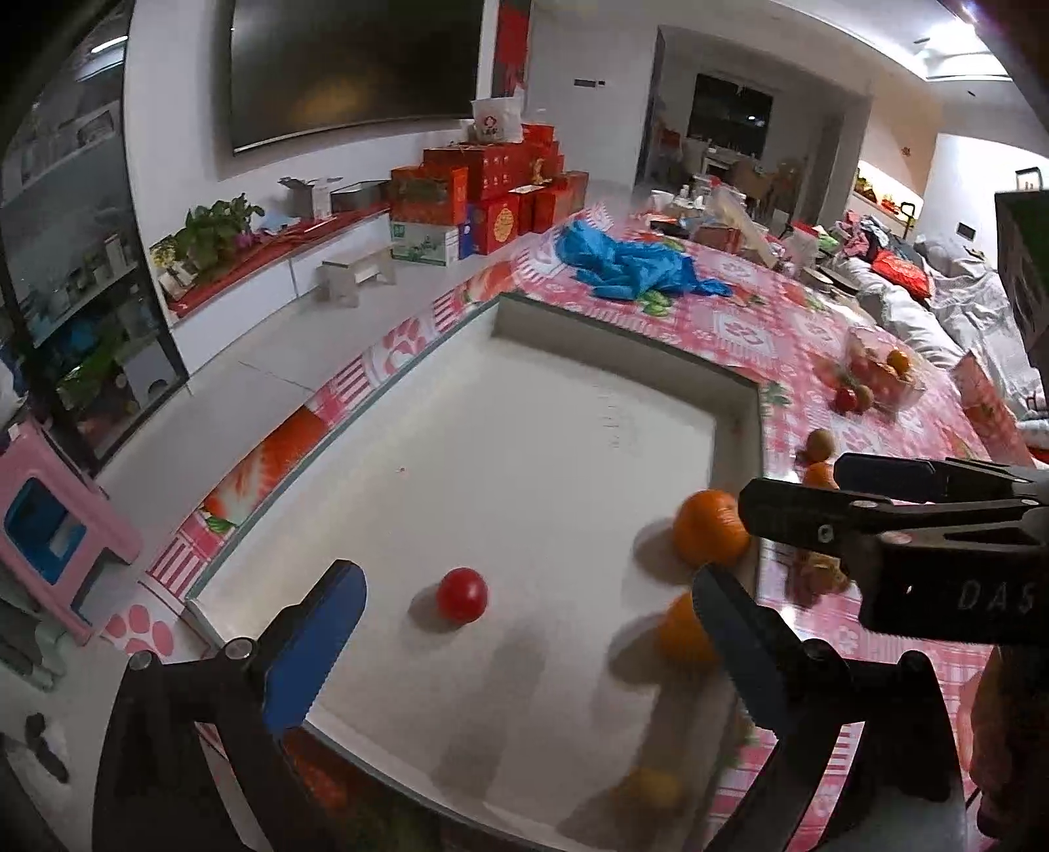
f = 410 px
What's the red tomato near (460, 593)'s width?
=> 0.8 inches
